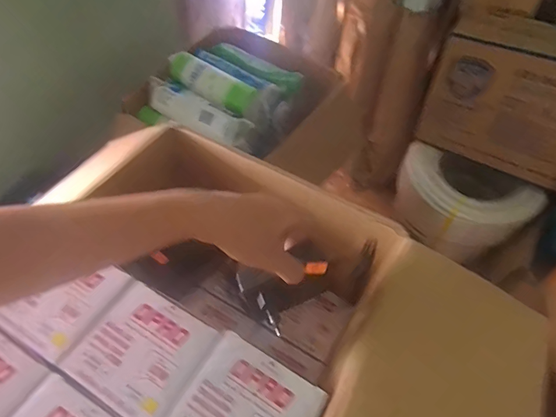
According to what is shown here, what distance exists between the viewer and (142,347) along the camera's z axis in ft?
1.161

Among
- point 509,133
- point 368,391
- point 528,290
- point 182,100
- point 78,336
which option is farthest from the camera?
point 509,133

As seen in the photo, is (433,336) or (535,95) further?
(535,95)

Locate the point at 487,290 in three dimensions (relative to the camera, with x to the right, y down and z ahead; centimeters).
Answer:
(20.8, 8.2, 42.1)

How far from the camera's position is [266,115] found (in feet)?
3.402

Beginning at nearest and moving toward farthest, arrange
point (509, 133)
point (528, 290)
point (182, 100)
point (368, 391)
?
point (368, 391) → point (182, 100) → point (528, 290) → point (509, 133)

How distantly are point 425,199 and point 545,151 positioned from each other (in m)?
0.398

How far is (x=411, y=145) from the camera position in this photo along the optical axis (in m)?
1.571

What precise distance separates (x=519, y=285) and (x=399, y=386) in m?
1.053

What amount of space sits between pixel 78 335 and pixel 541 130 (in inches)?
57.97

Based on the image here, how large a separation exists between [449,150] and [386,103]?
0.381m

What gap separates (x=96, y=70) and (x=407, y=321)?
1.097m

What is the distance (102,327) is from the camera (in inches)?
14.19

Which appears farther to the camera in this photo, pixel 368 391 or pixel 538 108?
pixel 538 108

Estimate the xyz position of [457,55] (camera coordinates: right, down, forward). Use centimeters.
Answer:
(58.1, -50.2, 137.2)

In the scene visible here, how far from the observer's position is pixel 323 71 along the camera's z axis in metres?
1.078

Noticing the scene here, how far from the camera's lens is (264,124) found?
104.9 centimetres

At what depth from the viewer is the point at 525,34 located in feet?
5.042

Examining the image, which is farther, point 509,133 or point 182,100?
point 509,133

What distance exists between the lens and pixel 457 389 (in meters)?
0.378

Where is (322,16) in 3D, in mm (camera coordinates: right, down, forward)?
(231, -1024, 2185)

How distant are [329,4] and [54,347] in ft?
7.210

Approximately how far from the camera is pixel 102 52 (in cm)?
108.3
